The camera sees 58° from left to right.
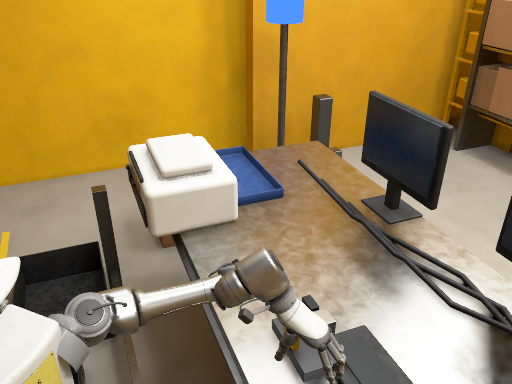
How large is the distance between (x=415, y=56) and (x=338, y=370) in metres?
4.20

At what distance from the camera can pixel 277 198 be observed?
216.9 centimetres

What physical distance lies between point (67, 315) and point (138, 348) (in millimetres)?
1468

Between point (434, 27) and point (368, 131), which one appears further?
point (434, 27)

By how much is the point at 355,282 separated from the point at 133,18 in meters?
3.03

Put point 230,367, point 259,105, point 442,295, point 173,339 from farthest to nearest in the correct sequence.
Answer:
point 259,105
point 173,339
point 442,295
point 230,367

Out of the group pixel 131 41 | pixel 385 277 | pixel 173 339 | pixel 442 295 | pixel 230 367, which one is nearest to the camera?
pixel 230 367

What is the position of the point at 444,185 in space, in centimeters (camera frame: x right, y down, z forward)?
(161.9, -5.6, 398.3)

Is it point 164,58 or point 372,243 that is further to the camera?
point 164,58

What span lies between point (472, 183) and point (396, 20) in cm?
162.9

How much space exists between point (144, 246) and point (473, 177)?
290.0 centimetres

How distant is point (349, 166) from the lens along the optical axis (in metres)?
2.48

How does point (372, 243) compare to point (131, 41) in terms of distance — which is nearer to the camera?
point (372, 243)

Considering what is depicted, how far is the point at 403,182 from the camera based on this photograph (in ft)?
6.31

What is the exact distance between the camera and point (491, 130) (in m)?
4.69

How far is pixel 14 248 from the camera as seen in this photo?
3150 mm

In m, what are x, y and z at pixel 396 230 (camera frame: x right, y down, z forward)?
(0.586, 0.161, 1.935)

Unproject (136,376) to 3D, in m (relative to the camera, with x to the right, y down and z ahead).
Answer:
(-0.499, 0.770, 1.936)

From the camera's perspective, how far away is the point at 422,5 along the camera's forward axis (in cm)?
429.2

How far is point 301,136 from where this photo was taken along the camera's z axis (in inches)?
174.61

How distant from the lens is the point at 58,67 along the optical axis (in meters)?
3.70

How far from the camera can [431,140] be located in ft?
5.66

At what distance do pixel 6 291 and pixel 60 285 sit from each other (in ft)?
7.13
